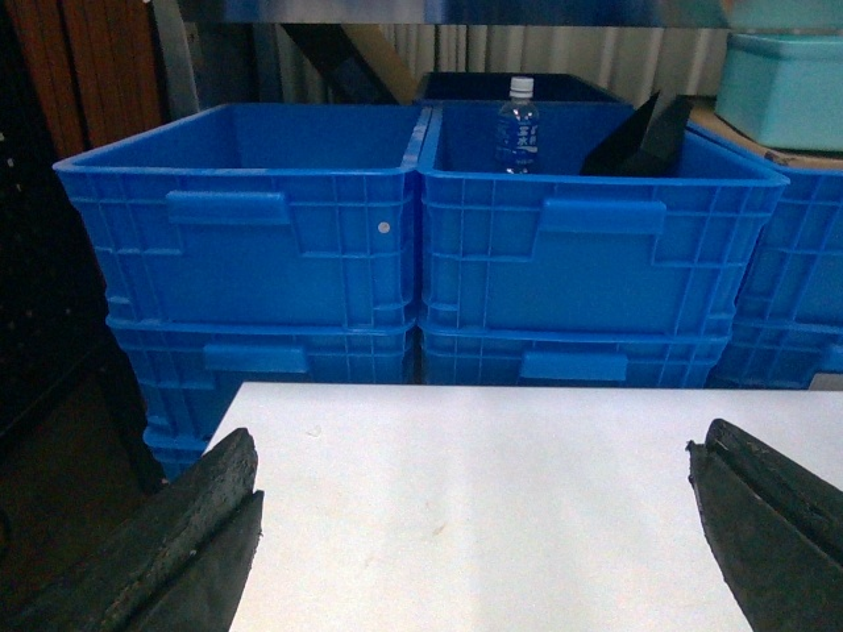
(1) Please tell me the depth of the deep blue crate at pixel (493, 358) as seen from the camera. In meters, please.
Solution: 0.540 m
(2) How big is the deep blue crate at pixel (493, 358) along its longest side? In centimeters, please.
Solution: 29.6 cm
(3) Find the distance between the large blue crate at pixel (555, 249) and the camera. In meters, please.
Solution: 0.477 m
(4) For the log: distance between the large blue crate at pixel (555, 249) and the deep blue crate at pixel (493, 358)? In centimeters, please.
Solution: 12.9 cm
